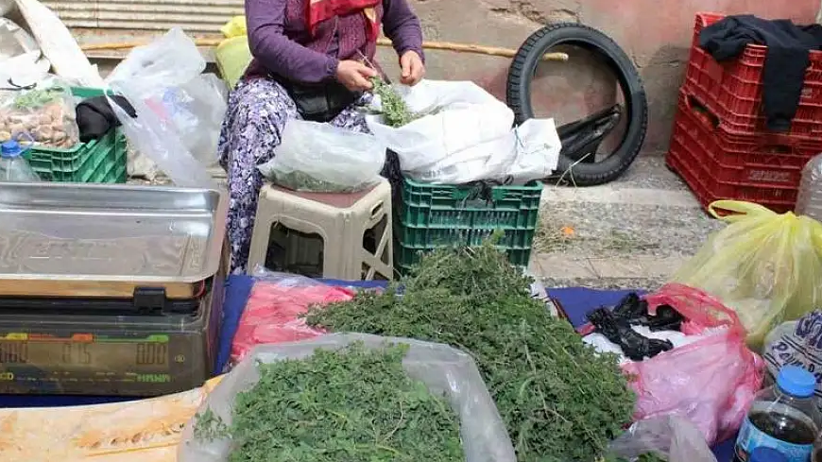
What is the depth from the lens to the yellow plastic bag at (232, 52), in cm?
416.4
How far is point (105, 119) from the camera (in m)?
3.590
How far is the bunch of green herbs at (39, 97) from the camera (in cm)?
347.7
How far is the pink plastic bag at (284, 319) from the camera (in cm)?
191.7
